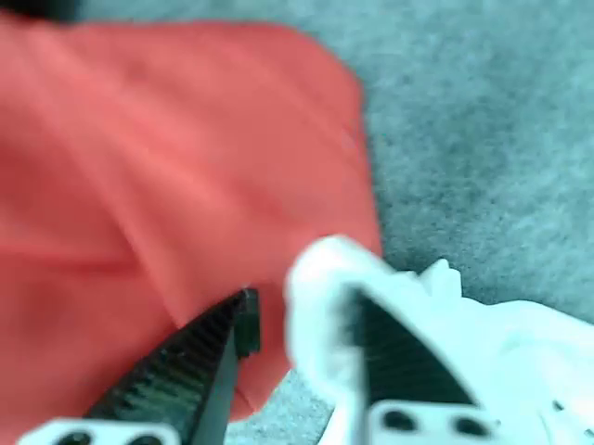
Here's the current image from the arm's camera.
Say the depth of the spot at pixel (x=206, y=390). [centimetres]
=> 8.6 centimeters
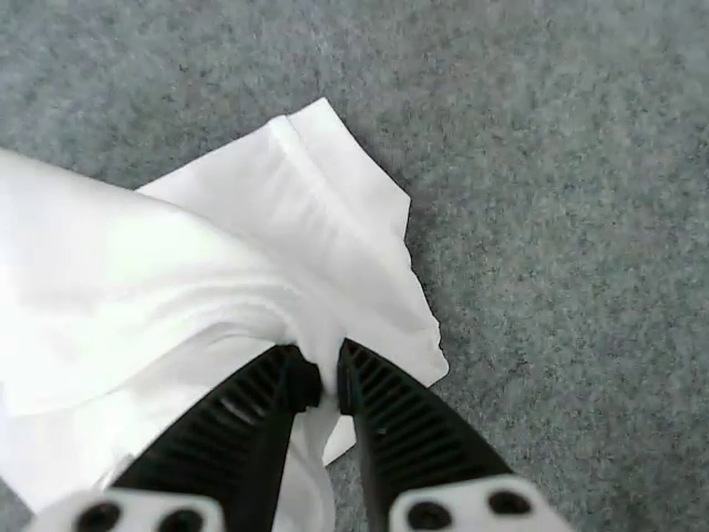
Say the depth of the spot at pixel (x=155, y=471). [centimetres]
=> 8.3 centimeters
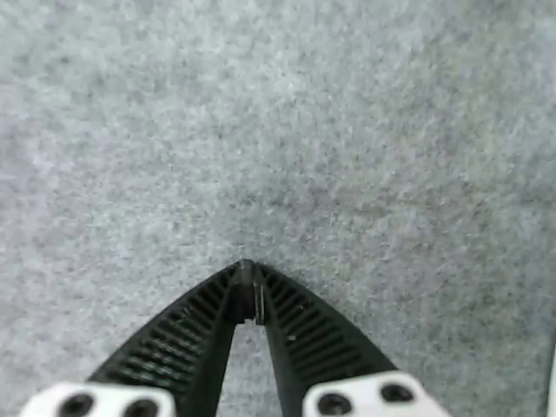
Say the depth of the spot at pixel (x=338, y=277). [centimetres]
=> 12.3 centimeters
